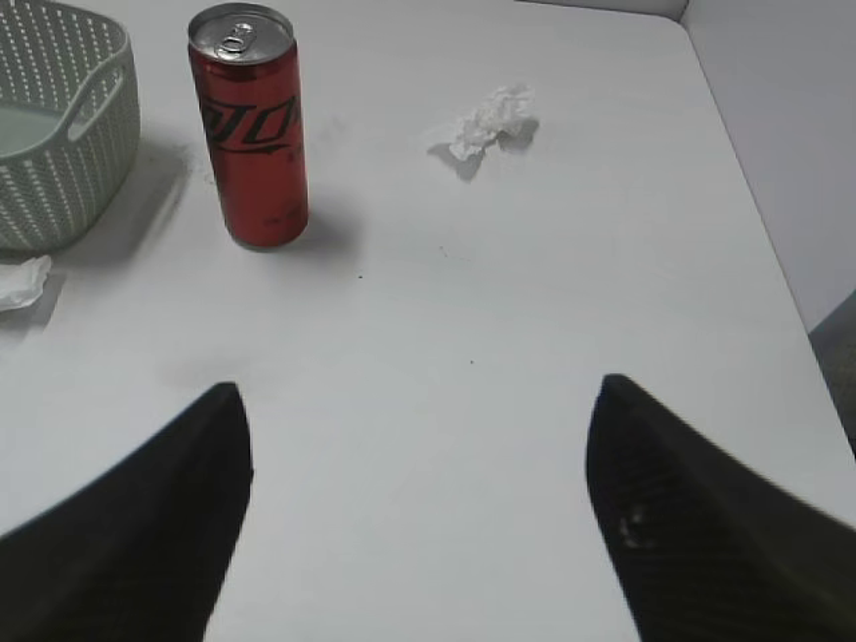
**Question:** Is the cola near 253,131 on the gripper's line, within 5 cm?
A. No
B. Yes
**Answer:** A. No

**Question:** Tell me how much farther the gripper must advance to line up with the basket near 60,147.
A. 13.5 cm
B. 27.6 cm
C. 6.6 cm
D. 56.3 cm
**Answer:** B. 27.6 cm

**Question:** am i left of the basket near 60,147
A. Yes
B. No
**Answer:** B. No

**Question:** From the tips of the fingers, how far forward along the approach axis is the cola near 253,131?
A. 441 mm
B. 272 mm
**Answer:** B. 272 mm

